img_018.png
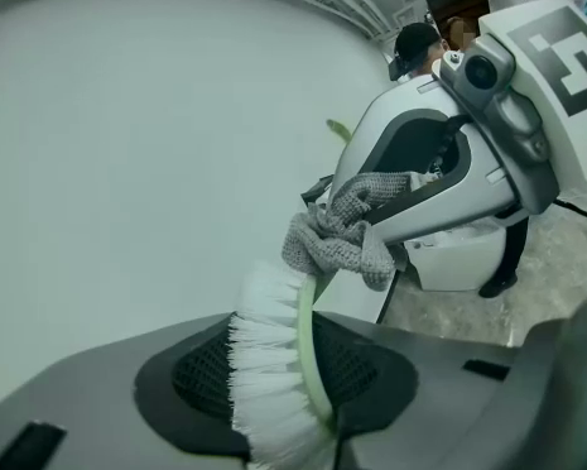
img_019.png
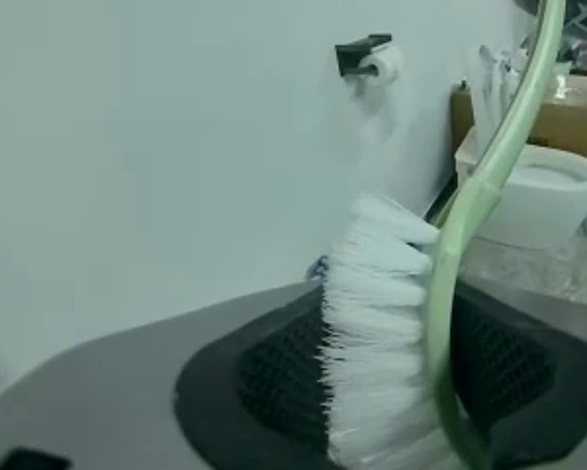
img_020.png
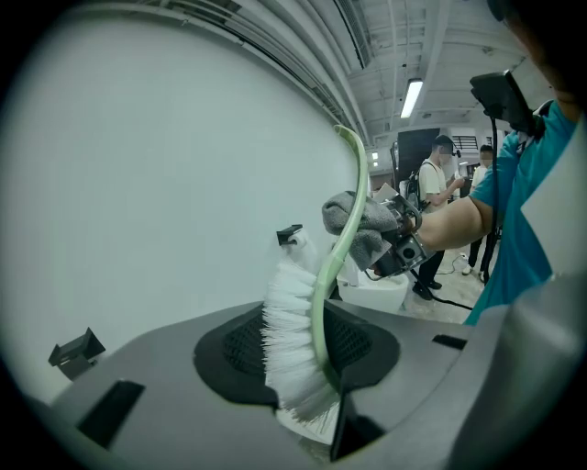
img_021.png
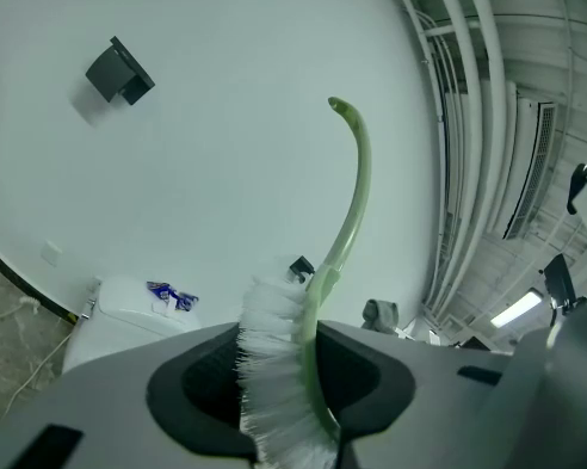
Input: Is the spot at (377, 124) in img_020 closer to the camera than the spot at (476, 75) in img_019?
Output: No.
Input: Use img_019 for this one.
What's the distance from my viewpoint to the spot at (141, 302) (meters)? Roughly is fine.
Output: 0.65 m.
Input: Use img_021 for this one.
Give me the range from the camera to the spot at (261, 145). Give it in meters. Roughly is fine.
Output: 0.64 m.
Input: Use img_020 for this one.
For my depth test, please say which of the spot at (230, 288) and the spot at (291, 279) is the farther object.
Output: The spot at (230, 288).
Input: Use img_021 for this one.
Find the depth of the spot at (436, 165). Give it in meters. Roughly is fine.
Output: 1.35 m.
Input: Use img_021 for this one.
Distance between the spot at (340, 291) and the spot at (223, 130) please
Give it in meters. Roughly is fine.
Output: 1.31 m.
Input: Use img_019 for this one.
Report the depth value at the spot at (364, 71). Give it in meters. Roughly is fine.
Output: 0.73 m.
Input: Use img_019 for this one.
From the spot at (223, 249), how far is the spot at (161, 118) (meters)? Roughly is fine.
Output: 0.33 m.
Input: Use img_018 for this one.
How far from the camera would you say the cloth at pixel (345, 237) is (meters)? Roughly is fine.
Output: 0.10 m.
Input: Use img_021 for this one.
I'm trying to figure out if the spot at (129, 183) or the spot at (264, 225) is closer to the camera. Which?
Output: The spot at (129, 183).
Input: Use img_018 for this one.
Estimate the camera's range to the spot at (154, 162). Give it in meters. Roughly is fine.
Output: 0.44 m.
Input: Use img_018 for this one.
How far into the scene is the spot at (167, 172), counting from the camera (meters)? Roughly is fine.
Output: 0.46 m.
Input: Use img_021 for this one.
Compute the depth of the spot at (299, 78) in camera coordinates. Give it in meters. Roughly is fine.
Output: 0.58 m.
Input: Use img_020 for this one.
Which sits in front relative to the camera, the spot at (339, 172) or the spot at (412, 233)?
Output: The spot at (412, 233).
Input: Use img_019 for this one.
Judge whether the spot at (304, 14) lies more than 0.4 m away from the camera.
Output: Yes.
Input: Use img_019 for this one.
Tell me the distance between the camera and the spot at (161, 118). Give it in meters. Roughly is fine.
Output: 0.54 m.
